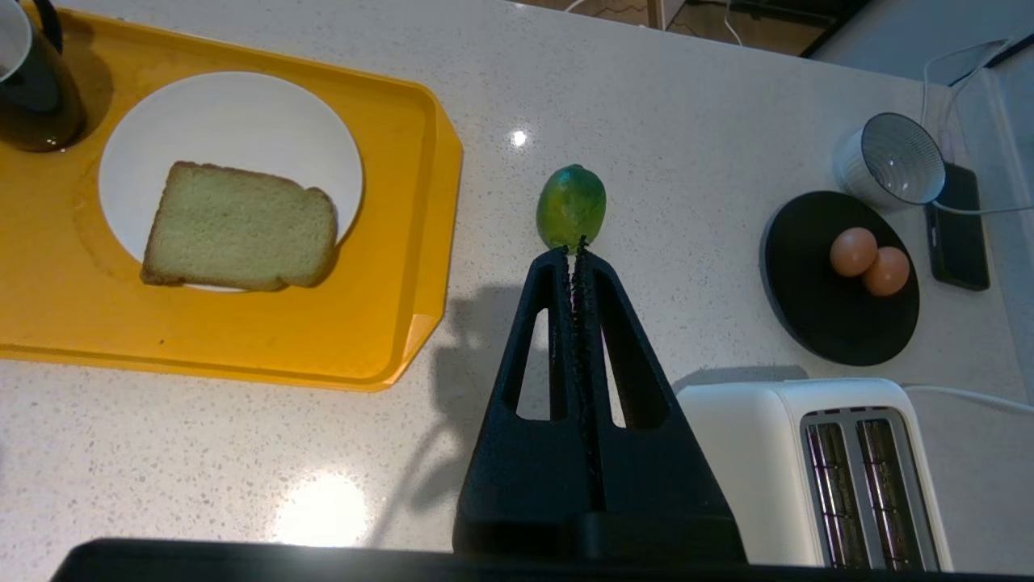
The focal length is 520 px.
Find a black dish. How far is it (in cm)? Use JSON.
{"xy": [815, 322], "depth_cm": 55.4}
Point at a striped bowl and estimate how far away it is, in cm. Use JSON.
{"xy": [892, 166], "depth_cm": 61.0}
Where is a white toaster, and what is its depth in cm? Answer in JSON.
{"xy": [824, 461], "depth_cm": 35.5}
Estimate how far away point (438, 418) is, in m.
0.448
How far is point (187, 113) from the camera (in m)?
0.443
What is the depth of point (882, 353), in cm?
56.1
